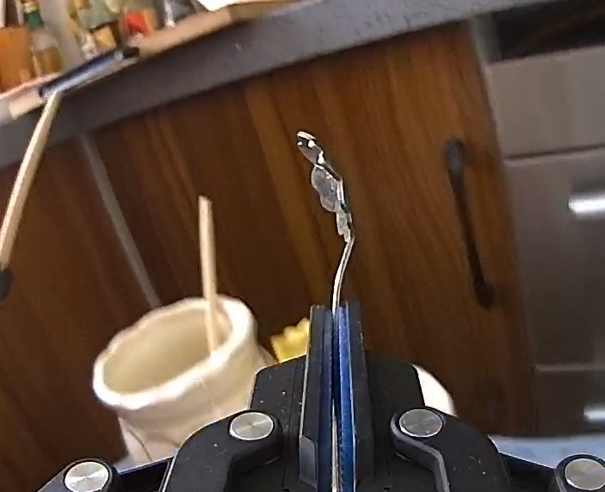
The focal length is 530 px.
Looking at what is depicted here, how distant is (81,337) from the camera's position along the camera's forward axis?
0.606 metres

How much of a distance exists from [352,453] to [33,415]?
1.915 feet

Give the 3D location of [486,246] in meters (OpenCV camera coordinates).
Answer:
(0.157, 0.002, 0.436)

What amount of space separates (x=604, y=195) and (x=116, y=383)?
331 mm

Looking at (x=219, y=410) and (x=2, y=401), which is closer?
(x=219, y=410)

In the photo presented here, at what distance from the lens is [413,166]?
1.427ft

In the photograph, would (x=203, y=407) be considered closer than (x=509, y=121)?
Yes

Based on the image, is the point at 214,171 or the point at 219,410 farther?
the point at 214,171

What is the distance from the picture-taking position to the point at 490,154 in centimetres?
39.7

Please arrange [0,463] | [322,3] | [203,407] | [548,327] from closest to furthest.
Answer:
1. [203,407]
2. [322,3]
3. [548,327]
4. [0,463]

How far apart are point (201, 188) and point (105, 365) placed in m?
0.341

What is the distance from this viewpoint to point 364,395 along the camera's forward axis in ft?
0.292

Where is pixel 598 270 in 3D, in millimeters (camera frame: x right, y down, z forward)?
(246, 25, 395)

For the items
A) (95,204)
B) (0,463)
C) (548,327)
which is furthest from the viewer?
(95,204)

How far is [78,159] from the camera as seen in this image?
611 millimetres

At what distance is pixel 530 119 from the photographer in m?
0.369

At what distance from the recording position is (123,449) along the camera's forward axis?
641 mm

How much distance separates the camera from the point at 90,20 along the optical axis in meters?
0.888

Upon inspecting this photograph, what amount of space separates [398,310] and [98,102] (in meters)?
0.392

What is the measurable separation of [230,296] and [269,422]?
54.9 centimetres

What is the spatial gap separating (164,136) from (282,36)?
20.8 cm

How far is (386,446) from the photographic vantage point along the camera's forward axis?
3.19 inches

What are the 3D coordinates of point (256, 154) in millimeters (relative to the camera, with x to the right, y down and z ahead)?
(-44, -88, 506)
